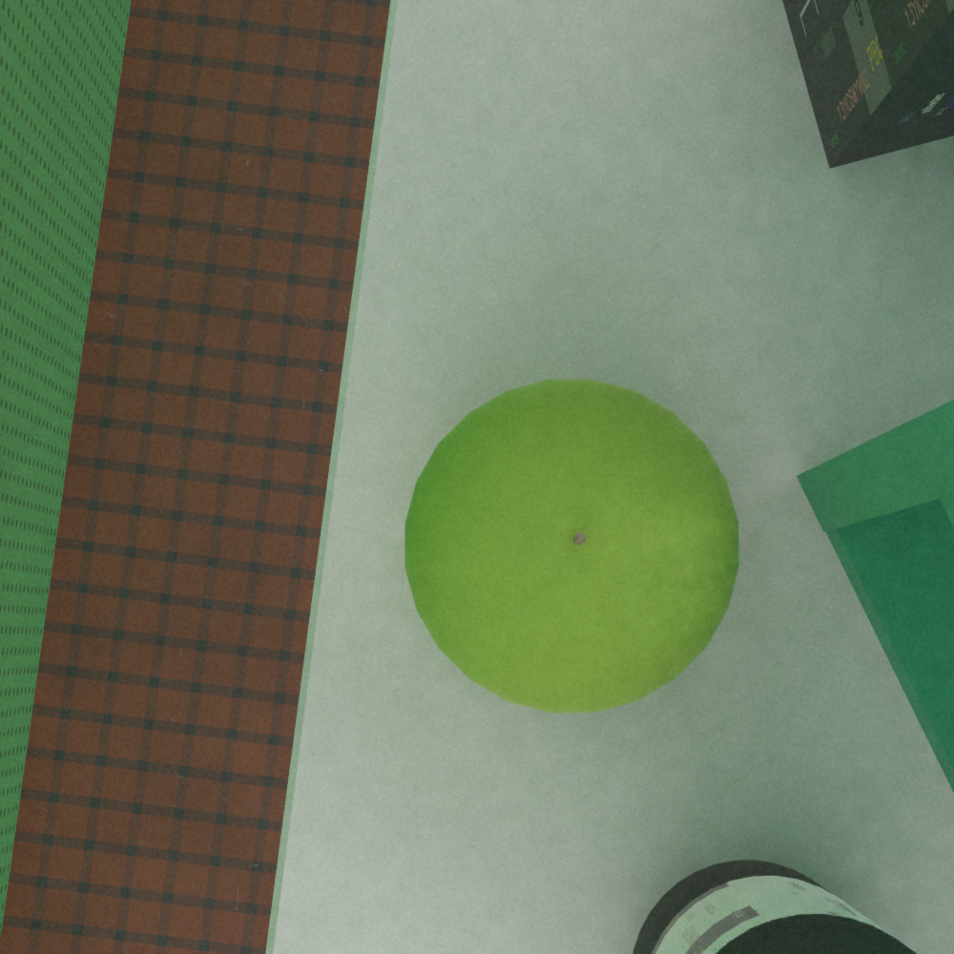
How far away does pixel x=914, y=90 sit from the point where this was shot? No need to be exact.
523 mm
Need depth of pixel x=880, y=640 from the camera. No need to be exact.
593 mm
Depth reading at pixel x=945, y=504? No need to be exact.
449 mm
